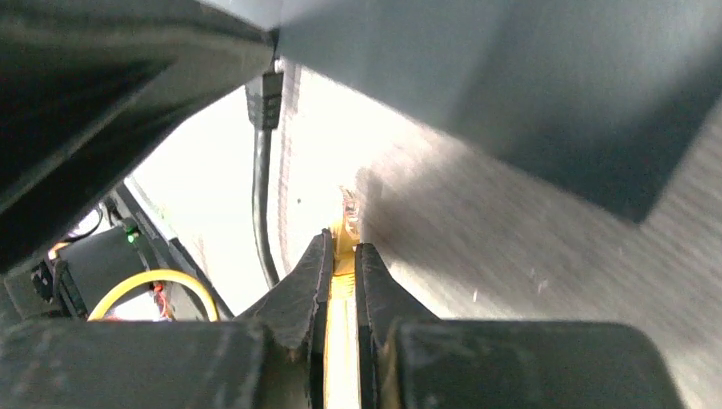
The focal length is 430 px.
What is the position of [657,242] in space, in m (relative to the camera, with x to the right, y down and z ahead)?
(0.059, 0.008, 0.086)

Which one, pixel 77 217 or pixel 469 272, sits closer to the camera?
pixel 77 217

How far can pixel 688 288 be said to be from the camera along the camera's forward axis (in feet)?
0.281

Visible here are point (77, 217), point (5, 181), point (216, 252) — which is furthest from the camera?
point (216, 252)

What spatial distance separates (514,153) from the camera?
0.100 metres

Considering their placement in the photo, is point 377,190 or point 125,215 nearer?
point 377,190

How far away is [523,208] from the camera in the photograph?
0.345 ft

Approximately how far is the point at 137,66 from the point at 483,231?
89 millimetres

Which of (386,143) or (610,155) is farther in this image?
(386,143)

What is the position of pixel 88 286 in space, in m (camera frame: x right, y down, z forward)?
(-0.204, 0.061, 0.319)

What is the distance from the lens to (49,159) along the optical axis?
0.069 metres

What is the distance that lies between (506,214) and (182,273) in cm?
27.8

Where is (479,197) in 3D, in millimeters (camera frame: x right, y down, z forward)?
(31, -2, 113)

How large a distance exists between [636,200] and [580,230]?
0.56 inches

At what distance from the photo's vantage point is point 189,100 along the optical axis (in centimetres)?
10.1

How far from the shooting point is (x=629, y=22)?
0.076 meters

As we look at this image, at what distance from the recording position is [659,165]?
81mm

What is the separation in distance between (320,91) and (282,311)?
0.083 m

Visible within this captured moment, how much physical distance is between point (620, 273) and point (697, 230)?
18 mm

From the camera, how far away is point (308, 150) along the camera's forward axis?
0.160m

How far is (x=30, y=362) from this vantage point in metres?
0.032

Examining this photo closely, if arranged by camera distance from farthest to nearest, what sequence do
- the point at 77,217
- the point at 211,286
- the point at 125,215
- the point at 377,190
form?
1. the point at 125,215
2. the point at 211,286
3. the point at 377,190
4. the point at 77,217
